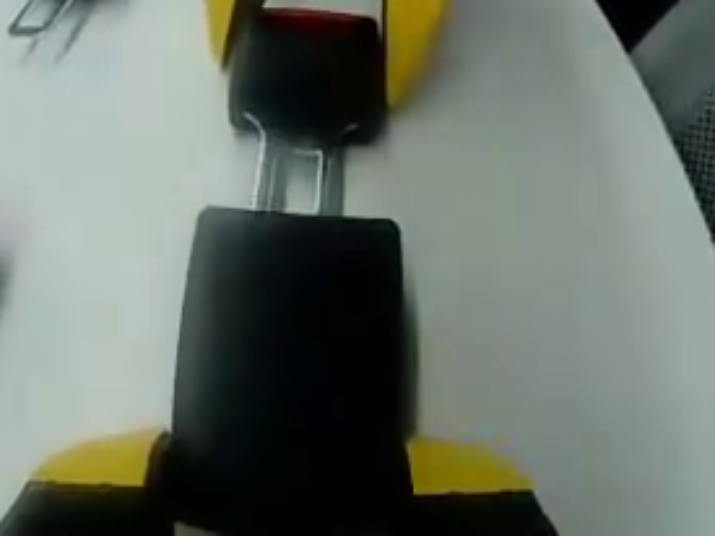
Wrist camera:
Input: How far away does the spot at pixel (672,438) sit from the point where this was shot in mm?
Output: 143 millimetres
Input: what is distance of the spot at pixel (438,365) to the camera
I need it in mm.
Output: 146 millimetres
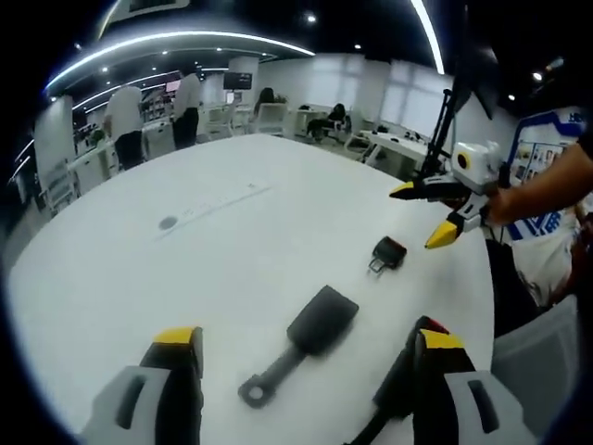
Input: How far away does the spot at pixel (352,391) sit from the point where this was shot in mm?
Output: 152 millimetres
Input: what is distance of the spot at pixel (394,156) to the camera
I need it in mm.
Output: 2285 millimetres
